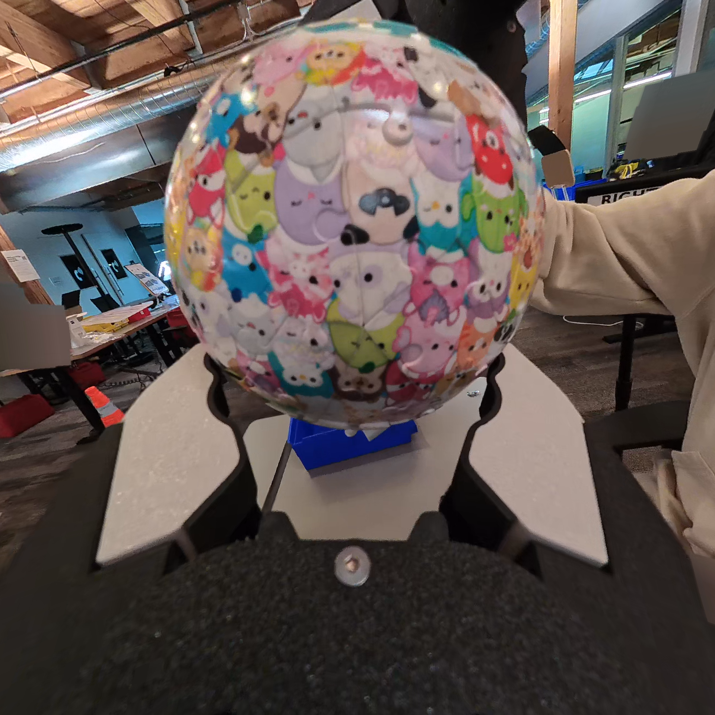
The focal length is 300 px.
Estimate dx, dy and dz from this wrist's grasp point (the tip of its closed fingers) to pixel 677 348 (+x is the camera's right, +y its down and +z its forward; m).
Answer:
(1.930, -0.043, 1.667)

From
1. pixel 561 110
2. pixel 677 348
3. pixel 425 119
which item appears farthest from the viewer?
pixel 561 110

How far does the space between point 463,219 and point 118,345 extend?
19.927ft

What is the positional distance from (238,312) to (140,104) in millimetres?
4615

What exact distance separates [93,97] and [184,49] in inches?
44.60

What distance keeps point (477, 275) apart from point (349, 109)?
4.4cm

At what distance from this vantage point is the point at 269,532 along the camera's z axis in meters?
0.06

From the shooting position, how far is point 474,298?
74 mm

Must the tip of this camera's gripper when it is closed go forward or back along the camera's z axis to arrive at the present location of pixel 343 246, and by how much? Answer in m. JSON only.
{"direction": "back", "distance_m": 0.079}

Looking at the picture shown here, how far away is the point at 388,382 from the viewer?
80mm

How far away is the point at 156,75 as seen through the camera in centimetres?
323.0

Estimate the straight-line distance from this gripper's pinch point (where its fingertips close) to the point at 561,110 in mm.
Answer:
4675

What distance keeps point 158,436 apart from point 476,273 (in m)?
0.09

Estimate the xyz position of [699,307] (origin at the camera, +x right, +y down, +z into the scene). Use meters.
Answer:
(0.433, -0.063, 0.380)

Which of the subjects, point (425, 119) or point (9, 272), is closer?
point (425, 119)

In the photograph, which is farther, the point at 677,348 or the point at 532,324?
the point at 532,324

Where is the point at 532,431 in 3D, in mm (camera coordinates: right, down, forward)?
(45, 19, 78)

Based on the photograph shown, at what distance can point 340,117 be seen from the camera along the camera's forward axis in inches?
2.37

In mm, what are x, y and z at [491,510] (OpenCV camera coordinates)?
(28, 32, 64)

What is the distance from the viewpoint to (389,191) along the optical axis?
6.2cm

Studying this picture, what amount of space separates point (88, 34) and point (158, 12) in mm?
1241

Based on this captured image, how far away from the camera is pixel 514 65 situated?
15.5 cm

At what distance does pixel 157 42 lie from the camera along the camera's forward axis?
10.183ft

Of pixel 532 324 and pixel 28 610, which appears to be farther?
pixel 532 324

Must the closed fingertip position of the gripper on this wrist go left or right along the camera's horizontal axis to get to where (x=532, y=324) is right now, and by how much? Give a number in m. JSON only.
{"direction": "right", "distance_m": 1.495}

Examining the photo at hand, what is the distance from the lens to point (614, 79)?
4007 mm

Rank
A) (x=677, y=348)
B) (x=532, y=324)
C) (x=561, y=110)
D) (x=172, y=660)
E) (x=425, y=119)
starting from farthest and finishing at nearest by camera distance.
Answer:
1. (x=561, y=110)
2. (x=532, y=324)
3. (x=677, y=348)
4. (x=425, y=119)
5. (x=172, y=660)
